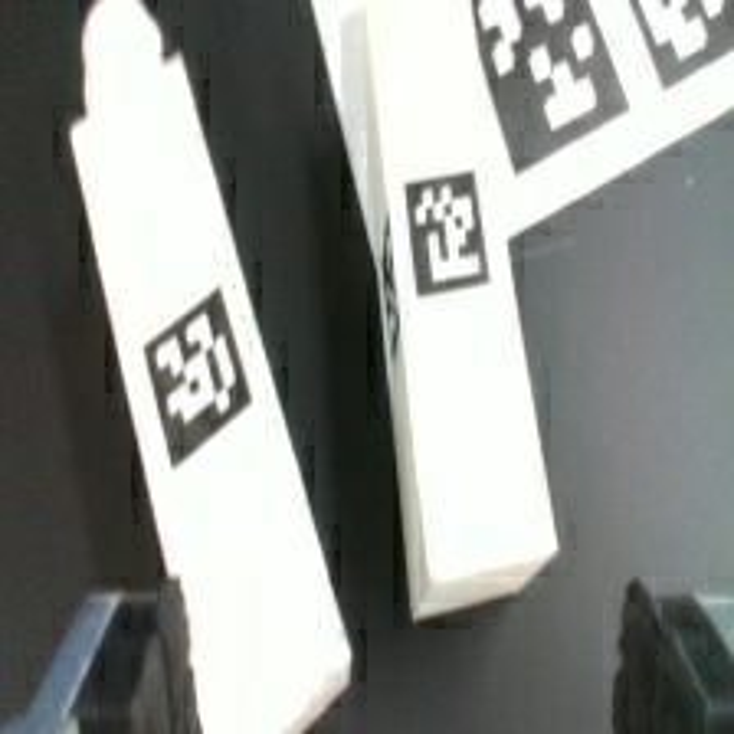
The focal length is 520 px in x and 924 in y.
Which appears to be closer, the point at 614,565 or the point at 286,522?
the point at 286,522

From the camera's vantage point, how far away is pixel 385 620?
0.468 feet

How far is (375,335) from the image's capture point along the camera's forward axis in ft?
0.53

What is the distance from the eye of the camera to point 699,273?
17.2cm

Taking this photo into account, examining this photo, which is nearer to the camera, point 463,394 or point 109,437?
point 463,394

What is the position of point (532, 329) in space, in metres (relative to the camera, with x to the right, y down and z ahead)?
(0.051, -0.006, 0.165)

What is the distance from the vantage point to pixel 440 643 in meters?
0.14

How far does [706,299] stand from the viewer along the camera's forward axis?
170 mm

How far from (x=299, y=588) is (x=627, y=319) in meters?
0.12

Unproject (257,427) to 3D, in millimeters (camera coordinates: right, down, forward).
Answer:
(-28, 9, 124)

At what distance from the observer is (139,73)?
150 millimetres

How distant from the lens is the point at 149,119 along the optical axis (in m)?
0.14

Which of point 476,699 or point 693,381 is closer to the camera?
point 476,699

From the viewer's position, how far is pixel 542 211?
17.5cm

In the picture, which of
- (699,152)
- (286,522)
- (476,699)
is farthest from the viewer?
(699,152)

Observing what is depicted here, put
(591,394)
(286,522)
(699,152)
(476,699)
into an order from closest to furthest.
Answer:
(286,522), (476,699), (591,394), (699,152)

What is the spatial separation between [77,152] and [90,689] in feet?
0.33

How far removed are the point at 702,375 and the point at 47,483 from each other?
198mm

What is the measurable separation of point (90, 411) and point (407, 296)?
9.6cm

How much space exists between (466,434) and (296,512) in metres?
0.04

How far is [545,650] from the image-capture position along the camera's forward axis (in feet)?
0.47

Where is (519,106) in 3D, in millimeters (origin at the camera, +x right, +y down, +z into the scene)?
(52, -51, 184)
